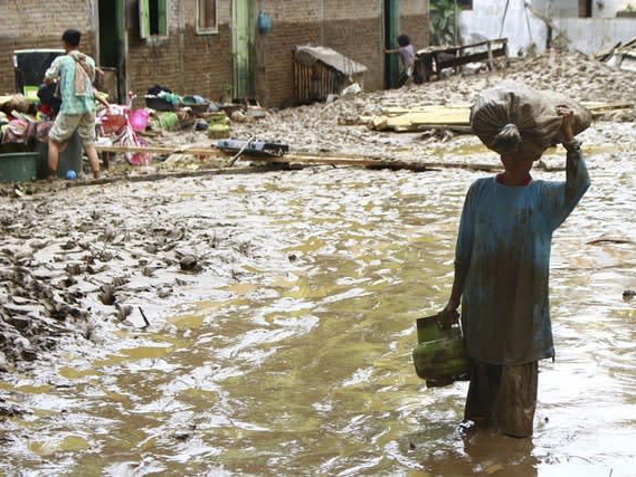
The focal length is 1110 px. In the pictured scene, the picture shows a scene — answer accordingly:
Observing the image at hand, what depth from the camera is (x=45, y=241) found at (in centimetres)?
917

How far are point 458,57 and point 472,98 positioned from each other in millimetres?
5847

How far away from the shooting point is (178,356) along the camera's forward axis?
6.55 m

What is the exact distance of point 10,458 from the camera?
4.85m

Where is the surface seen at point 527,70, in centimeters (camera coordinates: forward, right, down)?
(2635, 495, -397)

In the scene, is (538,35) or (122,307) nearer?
(122,307)

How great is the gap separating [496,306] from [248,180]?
9.16 metres

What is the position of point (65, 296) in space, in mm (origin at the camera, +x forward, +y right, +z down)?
(7354, -1665, 383)

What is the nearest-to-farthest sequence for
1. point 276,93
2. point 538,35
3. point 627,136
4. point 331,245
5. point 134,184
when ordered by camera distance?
point 331,245 < point 134,184 < point 627,136 < point 276,93 < point 538,35

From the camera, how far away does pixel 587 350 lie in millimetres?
6534

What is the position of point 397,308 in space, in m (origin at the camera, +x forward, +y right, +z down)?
(7.56, 0.54, 0.48)

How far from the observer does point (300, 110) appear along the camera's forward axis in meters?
23.7

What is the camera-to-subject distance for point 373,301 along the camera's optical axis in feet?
25.5

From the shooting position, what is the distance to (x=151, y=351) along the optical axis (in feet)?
21.8

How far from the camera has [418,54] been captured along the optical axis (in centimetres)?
2860

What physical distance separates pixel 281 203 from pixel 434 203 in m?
1.64

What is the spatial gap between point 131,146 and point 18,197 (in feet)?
8.47

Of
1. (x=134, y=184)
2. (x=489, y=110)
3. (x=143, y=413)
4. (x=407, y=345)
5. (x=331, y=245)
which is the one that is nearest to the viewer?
(x=489, y=110)

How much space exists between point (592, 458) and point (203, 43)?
1815 cm

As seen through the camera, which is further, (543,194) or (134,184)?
(134,184)

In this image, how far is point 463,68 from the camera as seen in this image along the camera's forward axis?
29905mm

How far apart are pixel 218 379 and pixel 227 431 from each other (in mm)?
846

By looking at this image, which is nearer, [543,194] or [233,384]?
[543,194]
